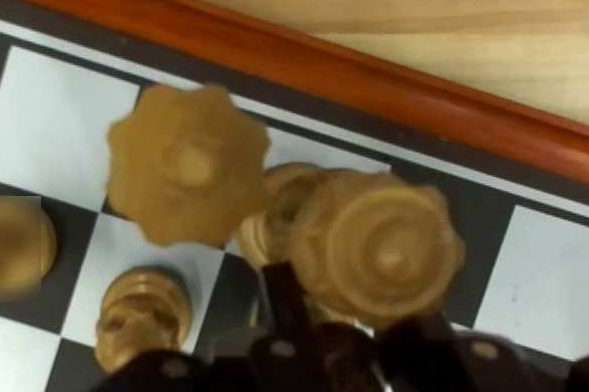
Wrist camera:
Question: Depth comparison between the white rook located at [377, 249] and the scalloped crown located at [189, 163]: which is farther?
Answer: The white rook

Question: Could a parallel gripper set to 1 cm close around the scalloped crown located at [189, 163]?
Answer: No

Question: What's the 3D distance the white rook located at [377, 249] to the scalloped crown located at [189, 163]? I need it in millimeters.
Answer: 45 mm

